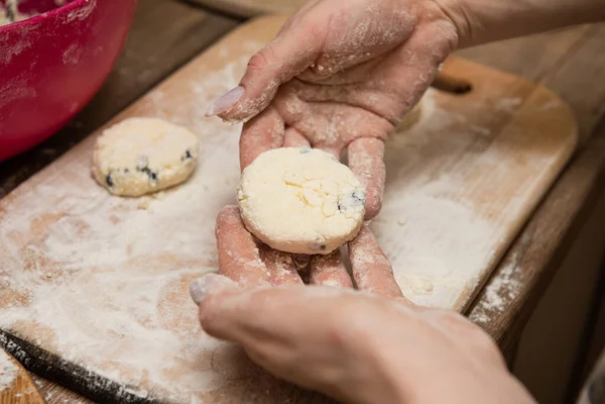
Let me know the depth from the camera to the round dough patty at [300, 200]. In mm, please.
486 mm from the camera.
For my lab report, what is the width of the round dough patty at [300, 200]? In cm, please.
The round dough patty at [300, 200]: about 6 cm.
